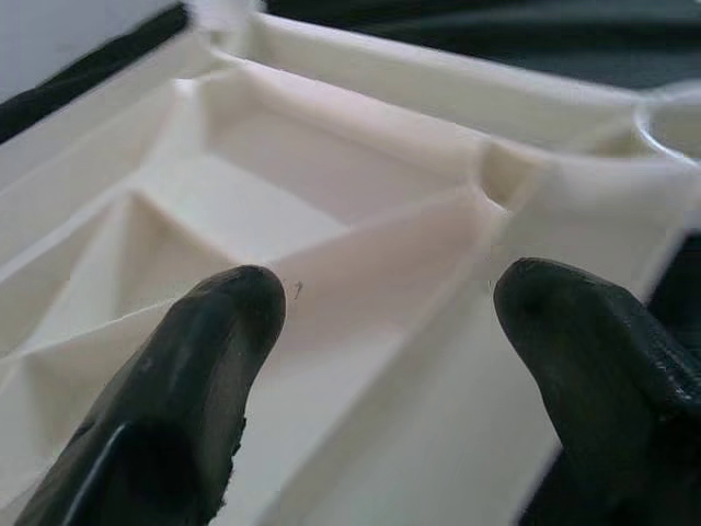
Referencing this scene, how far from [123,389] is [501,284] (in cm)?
7.5

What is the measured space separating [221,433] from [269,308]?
0.093 ft

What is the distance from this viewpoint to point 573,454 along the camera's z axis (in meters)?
0.074

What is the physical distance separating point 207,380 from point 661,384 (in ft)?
0.199

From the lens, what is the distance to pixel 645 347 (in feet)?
0.204

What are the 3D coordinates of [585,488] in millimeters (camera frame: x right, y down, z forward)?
(37, 36, 71)

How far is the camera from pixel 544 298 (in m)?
0.082

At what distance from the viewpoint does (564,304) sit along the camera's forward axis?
76 mm

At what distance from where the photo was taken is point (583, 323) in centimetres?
7.1

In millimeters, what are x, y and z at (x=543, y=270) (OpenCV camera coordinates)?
(37, 1, 87)

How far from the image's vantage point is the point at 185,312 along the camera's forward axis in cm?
7.0

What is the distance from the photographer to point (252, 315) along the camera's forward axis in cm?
8.1

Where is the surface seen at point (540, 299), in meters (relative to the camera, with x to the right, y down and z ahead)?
(0.035, 0.007, 0.084)

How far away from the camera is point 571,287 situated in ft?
0.252

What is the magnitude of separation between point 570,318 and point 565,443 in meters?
0.022

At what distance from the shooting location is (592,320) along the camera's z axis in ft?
0.227
